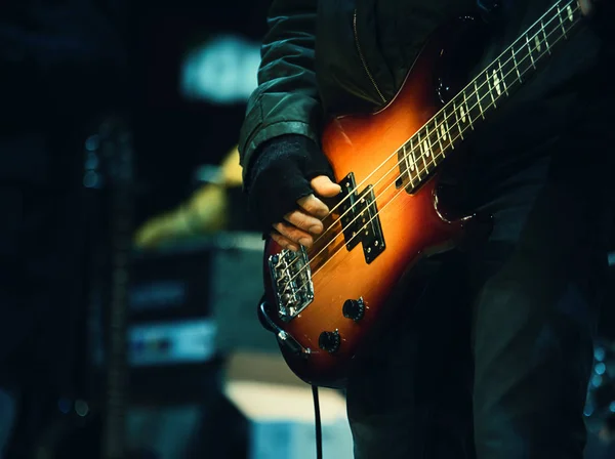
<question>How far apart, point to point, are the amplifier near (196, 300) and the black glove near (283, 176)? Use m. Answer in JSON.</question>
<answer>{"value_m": 1.56}</answer>
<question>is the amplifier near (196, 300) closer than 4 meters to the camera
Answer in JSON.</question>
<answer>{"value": true}</answer>
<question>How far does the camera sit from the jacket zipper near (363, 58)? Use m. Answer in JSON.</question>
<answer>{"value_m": 1.83}</answer>
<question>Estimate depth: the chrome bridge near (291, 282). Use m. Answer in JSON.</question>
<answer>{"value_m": 1.92}</answer>
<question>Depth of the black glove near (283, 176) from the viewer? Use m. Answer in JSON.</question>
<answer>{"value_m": 1.84}</answer>
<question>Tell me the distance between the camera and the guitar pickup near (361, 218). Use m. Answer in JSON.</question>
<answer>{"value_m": 1.81}</answer>
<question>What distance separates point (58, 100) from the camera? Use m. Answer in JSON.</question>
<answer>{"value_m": 2.99}</answer>
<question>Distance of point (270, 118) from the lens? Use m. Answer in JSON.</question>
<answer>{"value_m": 1.94}</answer>
